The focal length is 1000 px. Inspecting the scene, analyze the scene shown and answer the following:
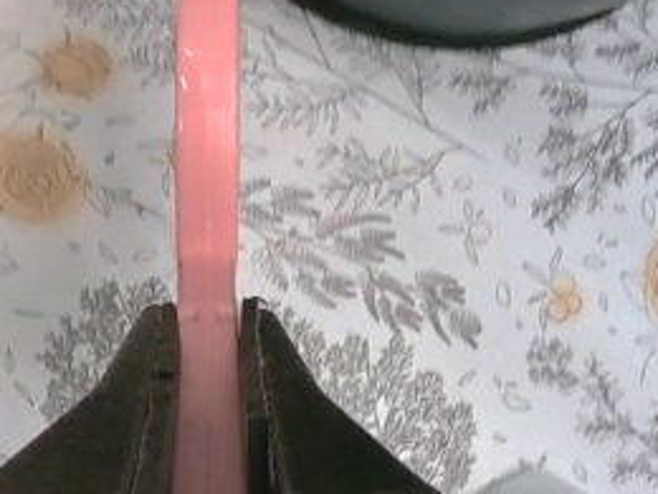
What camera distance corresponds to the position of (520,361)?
36.3cm

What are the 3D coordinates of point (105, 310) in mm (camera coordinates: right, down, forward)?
(-74, 21, 324)

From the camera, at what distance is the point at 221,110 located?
147mm

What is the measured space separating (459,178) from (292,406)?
25.8 cm

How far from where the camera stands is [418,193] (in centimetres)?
34.8

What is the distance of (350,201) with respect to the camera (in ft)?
1.123

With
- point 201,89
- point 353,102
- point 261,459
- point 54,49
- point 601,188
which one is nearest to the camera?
point 261,459

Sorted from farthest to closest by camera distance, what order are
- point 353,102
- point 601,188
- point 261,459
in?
point 601,188, point 353,102, point 261,459

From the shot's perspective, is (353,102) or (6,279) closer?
(6,279)

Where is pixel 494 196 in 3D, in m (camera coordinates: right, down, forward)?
(0.057, -0.018, 0.356)

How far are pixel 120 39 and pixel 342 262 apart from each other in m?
0.106

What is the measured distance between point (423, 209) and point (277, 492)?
27.1cm

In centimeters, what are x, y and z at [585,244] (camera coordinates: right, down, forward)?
(9.1, -0.1, 36.6)

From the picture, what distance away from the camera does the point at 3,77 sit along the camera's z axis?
0.309 metres

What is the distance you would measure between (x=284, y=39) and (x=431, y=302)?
0.104 m

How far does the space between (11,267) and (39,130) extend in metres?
0.045

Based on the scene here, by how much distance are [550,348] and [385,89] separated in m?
0.110

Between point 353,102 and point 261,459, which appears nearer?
point 261,459

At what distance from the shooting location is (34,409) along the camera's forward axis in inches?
12.62

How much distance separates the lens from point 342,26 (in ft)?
1.100

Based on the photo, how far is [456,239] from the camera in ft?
1.159

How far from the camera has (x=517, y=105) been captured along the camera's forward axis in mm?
355

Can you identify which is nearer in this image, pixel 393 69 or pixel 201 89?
pixel 201 89
